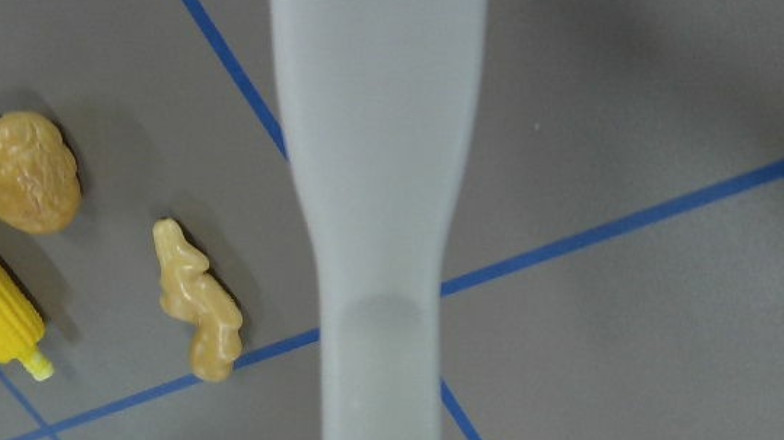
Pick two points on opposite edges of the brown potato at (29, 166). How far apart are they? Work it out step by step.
Physical size ≈ 8.6 cm
Edge pixels: (29, 112), (29, 233)
Apparent size = 233 - 112 = 121 px
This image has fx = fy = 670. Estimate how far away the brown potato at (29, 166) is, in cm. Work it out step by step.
Distance = focal length * physical size / apparent size = 670 * 8.6 / 121 = 47.6 cm
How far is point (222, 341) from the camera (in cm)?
49.8
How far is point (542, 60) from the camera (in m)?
0.369
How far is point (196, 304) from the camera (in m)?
0.489
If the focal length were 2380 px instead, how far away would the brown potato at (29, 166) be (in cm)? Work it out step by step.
Distance = focal length * physical size / apparent size = 2380 * 8.6 / 121 = 169.2 cm
